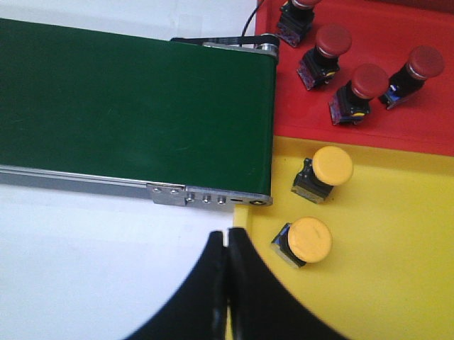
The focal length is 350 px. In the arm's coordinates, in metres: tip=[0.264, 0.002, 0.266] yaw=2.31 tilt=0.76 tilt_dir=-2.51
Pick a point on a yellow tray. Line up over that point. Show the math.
Yellow tray: pixel (381, 286)
Where the gripper would land: (209, 291)
Offset right in the picture ≈ 0.176 m
Offset up in the picture ≈ 0.003 m
Picture right, in the arm's axes = (cos(yaw), sin(yaw)) = (cos(2.31), sin(2.31)) = (-0.674, 0.739)
Picture up, in the arm's axes = (-sin(yaw), cos(yaw)) = (-0.739, -0.674)
Move = offset right × picture right + offset up × picture up = 0.176 × (-0.674, 0.739) + 0.003 × (-0.739, -0.674) = (-0.121, 0.128) m
New position = tip + move = (0.264, 0.002) + (-0.121, 0.128) = (0.143, 0.130) m
Distance to move = √((-0.121)² + 0.128²) = 0.176 m
Lined up already (within 0.02 m)? 0.176 ≥ 0.02, so no
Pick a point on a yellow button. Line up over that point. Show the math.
Yellow button: pixel (309, 236)
Where the gripper would land: (209, 291)
Offset right in the picture ≈ 0.082 m
Offset up in the picture ≈ 0.039 m
Picture right, in the arm's axes = (cos(yaw), sin(yaw)) = (cos(2.31), sin(2.31)) = (-0.674, 0.739)
Picture up, in the arm's axes = (-sin(yaw), cos(yaw)) = (-0.739, -0.674)
Move = offset right × picture right + offset up × picture up = 0.082 × (-0.674, 0.739) + 0.039 × (-0.739, -0.674) = (-0.084, 0.034) m
New position = tip + move = (0.264, 0.002) + (-0.084, 0.034) = (0.180, 0.036) m
Distance to move = √((-0.084)² + 0.034²) = 0.091 m
Lined up already (within 0.02 m)? 0.091 ≥ 0.02, so no
